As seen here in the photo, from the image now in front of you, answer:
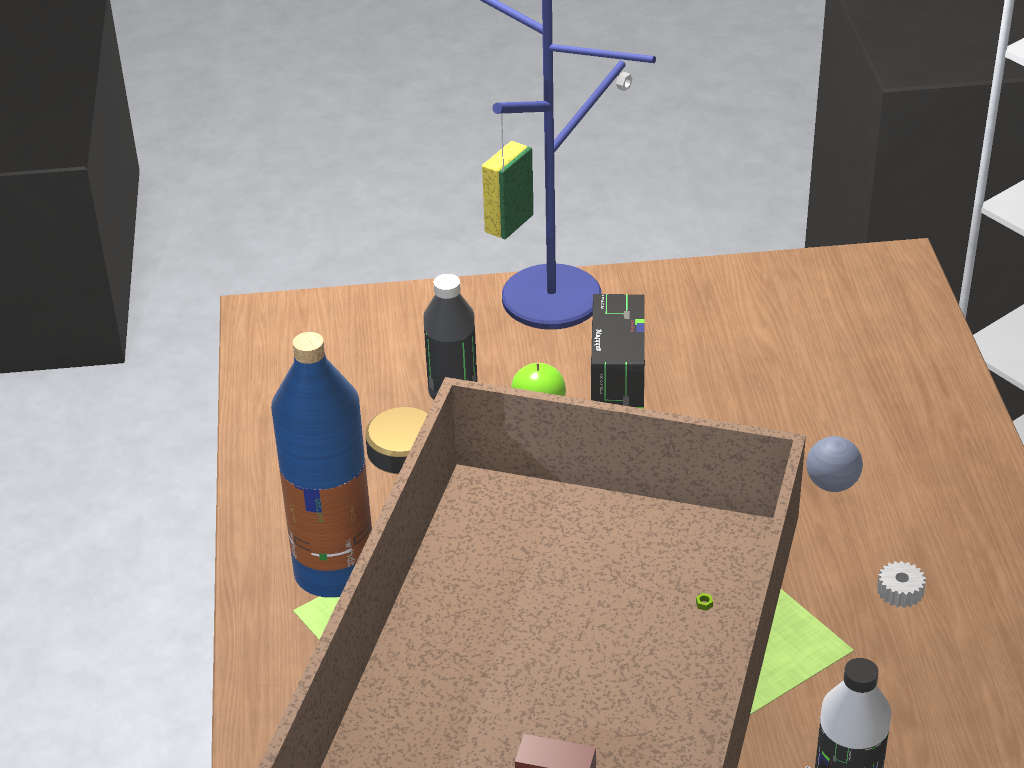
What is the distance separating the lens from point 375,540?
1977 mm

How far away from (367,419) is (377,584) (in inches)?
13.79

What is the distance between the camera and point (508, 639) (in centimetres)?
202.7

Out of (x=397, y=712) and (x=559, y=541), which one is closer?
(x=397, y=712)

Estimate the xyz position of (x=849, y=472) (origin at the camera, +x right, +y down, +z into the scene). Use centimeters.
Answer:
(36.9, 9.7, 215.2)

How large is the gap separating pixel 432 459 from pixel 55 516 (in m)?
1.51

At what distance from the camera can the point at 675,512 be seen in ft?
7.11

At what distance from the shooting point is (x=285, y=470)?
6.522 ft

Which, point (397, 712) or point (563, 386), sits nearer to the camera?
point (397, 712)

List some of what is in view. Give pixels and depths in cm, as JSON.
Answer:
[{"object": "gear", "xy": [901, 584], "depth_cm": 204.9}]

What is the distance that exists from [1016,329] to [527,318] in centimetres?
91.6

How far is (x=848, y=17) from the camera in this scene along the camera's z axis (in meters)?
3.17

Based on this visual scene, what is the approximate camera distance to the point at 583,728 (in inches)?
76.12

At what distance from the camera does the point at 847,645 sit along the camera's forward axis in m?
2.01

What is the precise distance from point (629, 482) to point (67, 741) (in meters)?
1.28

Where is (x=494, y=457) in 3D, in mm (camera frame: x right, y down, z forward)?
(-20, 83, 2214)

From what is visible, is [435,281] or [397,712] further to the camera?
[435,281]

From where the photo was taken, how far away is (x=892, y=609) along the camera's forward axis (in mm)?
2050
